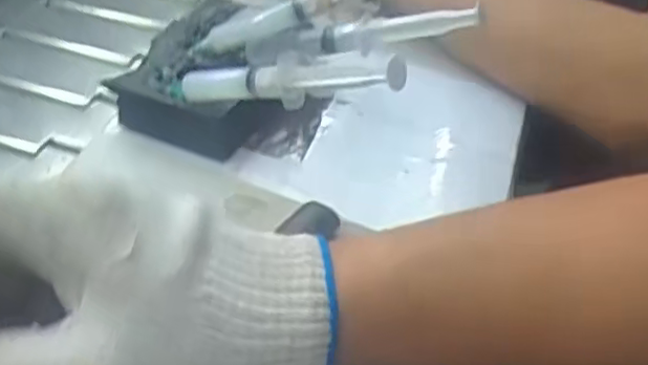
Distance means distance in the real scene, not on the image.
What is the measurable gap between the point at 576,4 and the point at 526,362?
0.26m

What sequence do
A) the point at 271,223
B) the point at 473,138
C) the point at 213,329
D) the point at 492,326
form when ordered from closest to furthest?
1. the point at 213,329
2. the point at 492,326
3. the point at 271,223
4. the point at 473,138

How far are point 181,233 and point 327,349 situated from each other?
2.83 inches

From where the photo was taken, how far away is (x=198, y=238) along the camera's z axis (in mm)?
259

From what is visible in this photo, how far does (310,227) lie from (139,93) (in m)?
0.13

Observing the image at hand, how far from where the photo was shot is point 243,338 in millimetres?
251

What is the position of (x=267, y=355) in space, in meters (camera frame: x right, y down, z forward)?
(-0.021, 0.064, 0.257)

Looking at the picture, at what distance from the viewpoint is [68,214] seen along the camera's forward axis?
241 mm

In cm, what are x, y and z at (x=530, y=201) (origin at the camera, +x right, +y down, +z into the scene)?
(9.1, 0.9, 30.5)

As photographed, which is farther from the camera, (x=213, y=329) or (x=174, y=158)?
(x=174, y=158)

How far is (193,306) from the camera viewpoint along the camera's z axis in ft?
0.80

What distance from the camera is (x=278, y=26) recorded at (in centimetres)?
42.8

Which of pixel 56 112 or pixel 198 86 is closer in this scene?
pixel 198 86

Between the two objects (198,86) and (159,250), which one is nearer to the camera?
(159,250)

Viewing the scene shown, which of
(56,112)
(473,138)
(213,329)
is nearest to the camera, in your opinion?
(213,329)

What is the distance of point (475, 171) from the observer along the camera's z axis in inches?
16.75

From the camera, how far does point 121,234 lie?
0.24 metres

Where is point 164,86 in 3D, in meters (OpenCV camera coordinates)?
(-0.098, -0.059, 0.423)

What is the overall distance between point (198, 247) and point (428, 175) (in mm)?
201

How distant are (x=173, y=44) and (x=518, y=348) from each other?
0.29 m

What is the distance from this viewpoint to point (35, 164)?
0.48 metres

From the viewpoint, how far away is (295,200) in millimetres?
399

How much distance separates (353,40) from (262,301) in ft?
0.63
